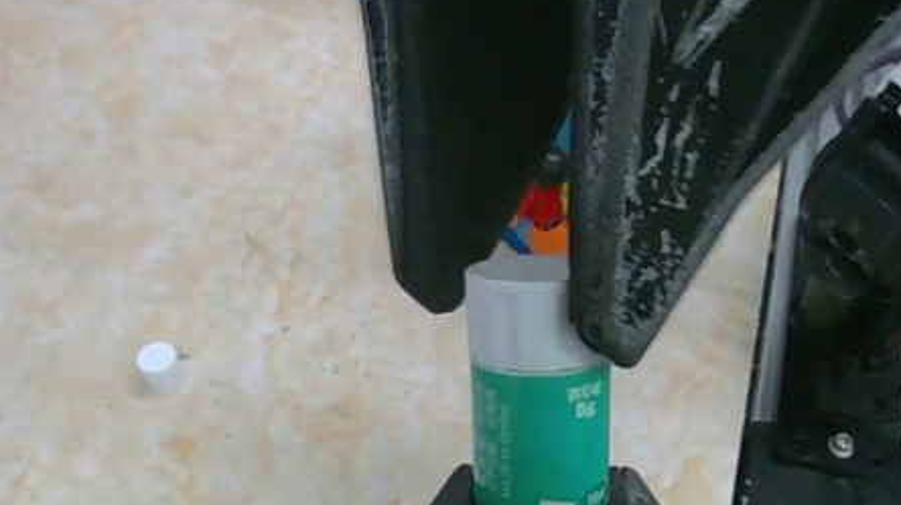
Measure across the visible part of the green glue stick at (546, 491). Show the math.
True span ≈ 1.8 cm
Edges: (476, 495), (608, 489)
Apparent span = √((608 − 476)² + (495 − 489)²) = 132 px
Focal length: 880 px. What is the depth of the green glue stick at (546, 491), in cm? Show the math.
Distance from the camera = focal length × true span / apparent span = 880 × 1.8 / 132 = 12.0 cm
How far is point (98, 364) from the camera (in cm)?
46.7
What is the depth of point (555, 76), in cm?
13.0
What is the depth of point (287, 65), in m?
0.630
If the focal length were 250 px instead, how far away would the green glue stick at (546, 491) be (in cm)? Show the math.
Distance from the camera = focal length × true span / apparent span = 250 × 1.8 / 132 = 3.4 cm
